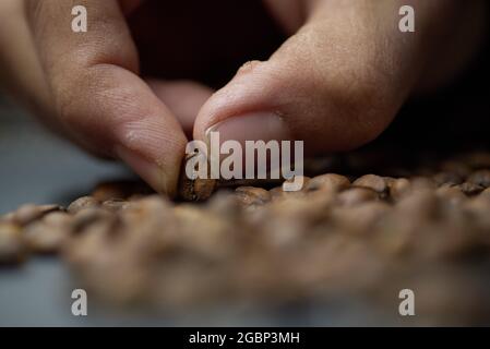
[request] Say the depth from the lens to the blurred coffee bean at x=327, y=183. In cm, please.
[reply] 17.3
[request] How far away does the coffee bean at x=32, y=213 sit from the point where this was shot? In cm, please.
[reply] 16.6
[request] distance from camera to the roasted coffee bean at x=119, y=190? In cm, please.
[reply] 19.6
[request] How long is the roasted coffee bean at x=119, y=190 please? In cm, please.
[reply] 1.1
